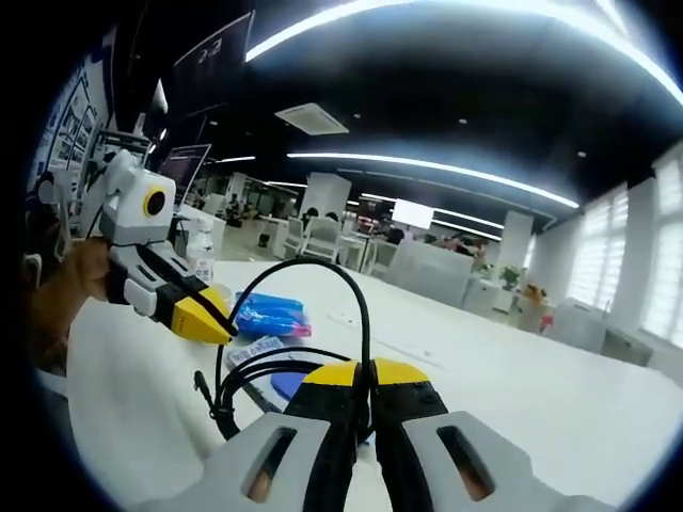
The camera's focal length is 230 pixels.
Give me the range from the camera to the tissue pack at (272, 315). Round it. Reply in plain English.
The z-distance from the camera to the tissue pack at (272, 315) is 0.4 metres.

Which is farther out, the point at (483, 154) or the point at (483, 130)? Reply in plain English.
Measured from the camera, the farther of the point at (483, 154) and the point at (483, 130) is the point at (483, 154).

Give the depth of the point at (338, 127) relative to the camera. Round it. Reply in plain English.
The camera depth at the point at (338, 127) is 3.0 metres.

distance the point at (267, 284) and the tissue pack at (272, 315)
Round it. Reply in plain English.
The distance of the point at (267, 284) from the tissue pack at (272, 315) is about 0.3 metres.

The point at (525, 213) farther than the point at (366, 99) by? Round it. Reply in plain English.
Measured from the camera, the point at (525, 213) sits behind the point at (366, 99) by 2.1 metres.

Tell me the distance from the viewpoint to the point at (267, 284). Round it. Reply in plain English.
Relative to the camera, the point at (267, 284) sits at a depth of 0.6 metres.

Quick one: depth of the point at (336, 129)? Round it. Reply in plain English.
Measured from the camera, the point at (336, 129) is 3.1 metres away.

